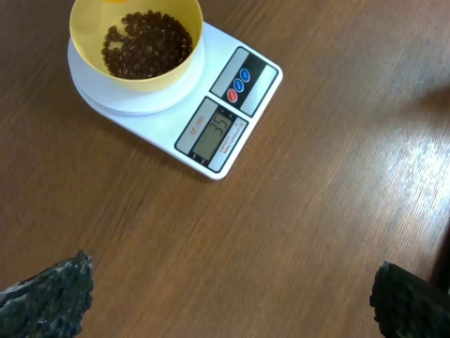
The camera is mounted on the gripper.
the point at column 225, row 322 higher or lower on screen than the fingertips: lower
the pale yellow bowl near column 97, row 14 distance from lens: 29.8cm
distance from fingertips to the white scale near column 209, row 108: 25.8cm
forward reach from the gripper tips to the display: 24.7cm
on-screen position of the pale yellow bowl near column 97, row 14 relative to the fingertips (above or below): above
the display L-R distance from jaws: left: 1.9cm
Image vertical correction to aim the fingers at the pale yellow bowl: up
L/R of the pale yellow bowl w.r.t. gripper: left
